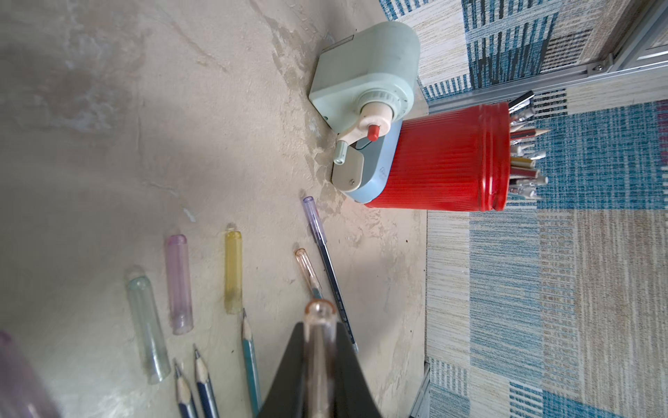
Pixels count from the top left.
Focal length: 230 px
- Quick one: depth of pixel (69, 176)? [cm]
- 9.2 cm
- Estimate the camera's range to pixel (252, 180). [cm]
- 16.5 cm
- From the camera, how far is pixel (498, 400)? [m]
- 0.589 m
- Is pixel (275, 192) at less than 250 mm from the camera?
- yep
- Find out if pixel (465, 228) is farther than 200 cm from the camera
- nope
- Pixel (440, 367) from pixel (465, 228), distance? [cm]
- 37.5 cm
